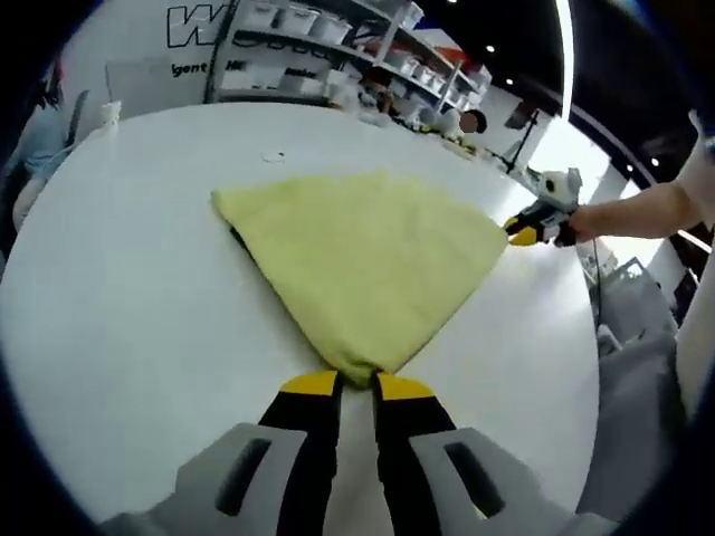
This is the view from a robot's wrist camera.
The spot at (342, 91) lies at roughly 1535 mm from the camera.
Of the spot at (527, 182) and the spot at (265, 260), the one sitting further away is the spot at (527, 182).
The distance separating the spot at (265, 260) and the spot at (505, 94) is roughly 6420 mm.
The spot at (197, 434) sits 72 mm from the camera.
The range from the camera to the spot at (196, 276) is 136 mm.
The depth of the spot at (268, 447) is 50 mm.
